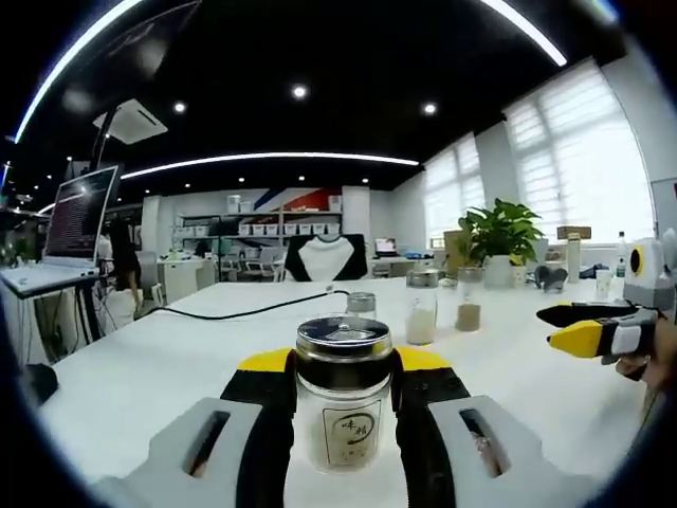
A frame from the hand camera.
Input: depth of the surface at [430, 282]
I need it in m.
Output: About 0.327 metres from the camera.
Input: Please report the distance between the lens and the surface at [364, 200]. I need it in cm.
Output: Its depth is about 534.4 centimetres.
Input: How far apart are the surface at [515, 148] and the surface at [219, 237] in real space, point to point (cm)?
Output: Approximately 445.6 centimetres.
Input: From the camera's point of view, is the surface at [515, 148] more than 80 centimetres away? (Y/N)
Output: Y
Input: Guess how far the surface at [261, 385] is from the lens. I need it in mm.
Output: Around 69 millimetres.
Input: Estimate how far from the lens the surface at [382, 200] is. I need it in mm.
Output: That's 5498 millimetres.
